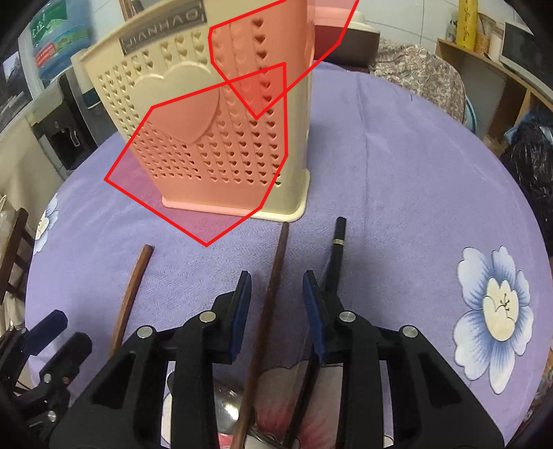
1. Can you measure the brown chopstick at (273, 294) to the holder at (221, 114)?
10.8 cm.
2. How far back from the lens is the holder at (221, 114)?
9.6 cm.
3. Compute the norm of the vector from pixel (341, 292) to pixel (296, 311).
3.1 cm.
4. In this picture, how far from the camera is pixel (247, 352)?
10.9 cm.
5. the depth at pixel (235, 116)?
9.5 cm.
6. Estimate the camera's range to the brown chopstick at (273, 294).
12.9 cm.
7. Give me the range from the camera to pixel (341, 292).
12.6 cm.
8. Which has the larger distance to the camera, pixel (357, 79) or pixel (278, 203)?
Pixel (357, 79).
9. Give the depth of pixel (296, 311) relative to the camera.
12.2 cm.
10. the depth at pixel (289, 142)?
10.5 cm.
